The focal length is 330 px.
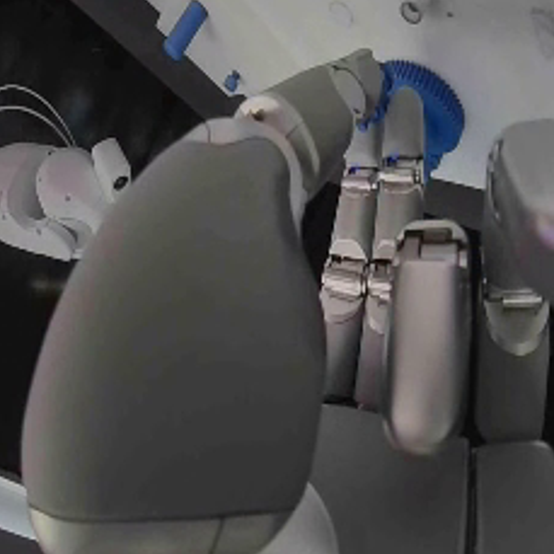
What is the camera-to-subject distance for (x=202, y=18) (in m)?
0.200

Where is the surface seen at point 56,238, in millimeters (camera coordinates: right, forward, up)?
(-269, 349, 29)

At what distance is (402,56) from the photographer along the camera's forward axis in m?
0.145

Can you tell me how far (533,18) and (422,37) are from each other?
5.5 cm

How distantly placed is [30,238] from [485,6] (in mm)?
475

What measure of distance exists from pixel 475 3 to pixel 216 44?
21.4 cm

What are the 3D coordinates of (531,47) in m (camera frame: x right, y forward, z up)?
(0.098, 0.088, 0.067)

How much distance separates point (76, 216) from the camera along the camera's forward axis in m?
0.344

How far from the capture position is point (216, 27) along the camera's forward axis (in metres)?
0.217

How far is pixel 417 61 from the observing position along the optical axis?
0.460 ft

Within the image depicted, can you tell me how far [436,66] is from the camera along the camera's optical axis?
13.4 centimetres

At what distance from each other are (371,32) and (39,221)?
401 mm

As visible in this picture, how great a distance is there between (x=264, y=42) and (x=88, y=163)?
262mm

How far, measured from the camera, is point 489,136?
0.148 m

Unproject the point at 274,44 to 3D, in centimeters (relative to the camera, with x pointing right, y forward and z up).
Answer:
(-0.3, 20.8, 13.2)

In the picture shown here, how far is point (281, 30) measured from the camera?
0.627 ft

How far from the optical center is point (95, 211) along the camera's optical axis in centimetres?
34.9
